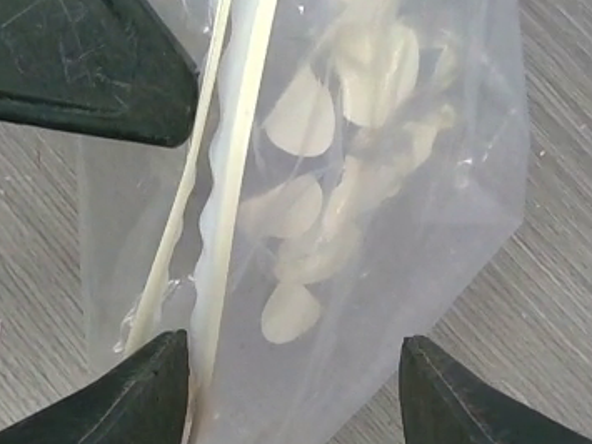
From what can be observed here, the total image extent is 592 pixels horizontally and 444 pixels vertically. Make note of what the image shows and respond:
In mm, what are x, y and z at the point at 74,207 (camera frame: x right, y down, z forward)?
(-100, -6, 296)

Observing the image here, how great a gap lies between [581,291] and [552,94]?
10.1 cm

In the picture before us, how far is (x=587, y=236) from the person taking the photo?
0.314 metres

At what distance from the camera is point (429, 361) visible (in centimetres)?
12.2

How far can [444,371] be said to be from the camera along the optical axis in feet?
0.379

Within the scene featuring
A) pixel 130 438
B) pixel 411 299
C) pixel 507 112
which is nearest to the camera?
pixel 130 438

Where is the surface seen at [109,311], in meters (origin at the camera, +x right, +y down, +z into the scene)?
(-0.081, 0.039, 0.284)

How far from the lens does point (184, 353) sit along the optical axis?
142mm

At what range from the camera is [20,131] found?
304mm

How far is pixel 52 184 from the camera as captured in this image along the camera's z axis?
0.298 m

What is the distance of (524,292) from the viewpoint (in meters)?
0.303

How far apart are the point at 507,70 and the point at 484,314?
0.126 m

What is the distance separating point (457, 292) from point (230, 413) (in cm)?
11.6

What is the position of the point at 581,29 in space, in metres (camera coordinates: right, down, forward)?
(0.149, -0.100, 0.348)

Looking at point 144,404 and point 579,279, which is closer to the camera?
point 144,404

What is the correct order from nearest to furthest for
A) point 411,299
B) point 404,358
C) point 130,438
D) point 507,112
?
point 130,438 → point 404,358 → point 411,299 → point 507,112

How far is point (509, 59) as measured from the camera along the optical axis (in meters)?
0.338

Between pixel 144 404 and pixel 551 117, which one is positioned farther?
pixel 551 117

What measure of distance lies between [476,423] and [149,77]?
0.244 ft

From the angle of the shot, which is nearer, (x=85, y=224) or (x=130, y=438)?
(x=130, y=438)

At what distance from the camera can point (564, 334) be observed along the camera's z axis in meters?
0.299

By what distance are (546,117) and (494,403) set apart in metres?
0.263

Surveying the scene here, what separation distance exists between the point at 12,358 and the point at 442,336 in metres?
0.188
